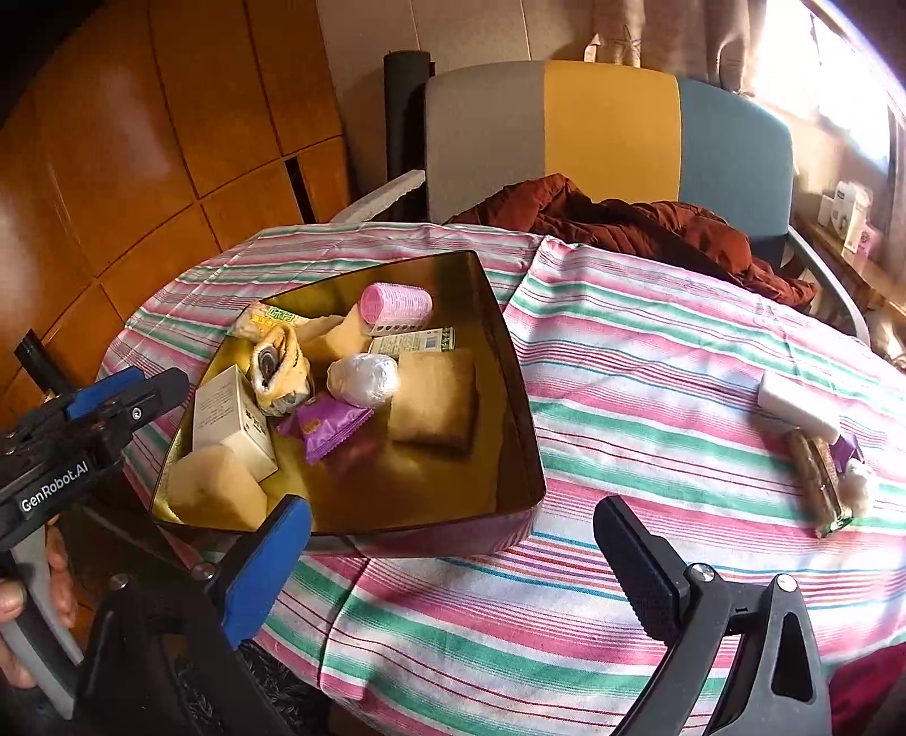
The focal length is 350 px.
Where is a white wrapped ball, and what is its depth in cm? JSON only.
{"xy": [366, 380], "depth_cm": 22.7}
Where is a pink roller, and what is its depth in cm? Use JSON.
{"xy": [397, 312], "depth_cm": 28.7}
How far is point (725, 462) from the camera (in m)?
0.203
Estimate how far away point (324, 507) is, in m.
0.226
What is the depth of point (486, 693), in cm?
13.4
